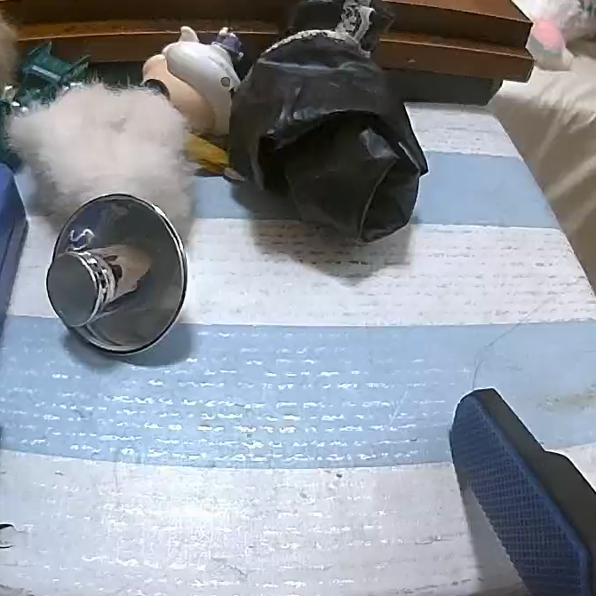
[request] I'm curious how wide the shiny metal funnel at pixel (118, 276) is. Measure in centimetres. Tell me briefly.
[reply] I'd estimate 3.1cm.
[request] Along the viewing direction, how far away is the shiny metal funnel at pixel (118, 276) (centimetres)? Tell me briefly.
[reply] It's roughly 11.8cm from the lens.
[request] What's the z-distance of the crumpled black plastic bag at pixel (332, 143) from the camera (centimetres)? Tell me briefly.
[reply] The camera is 12.9cm from the crumpled black plastic bag at pixel (332, 143).
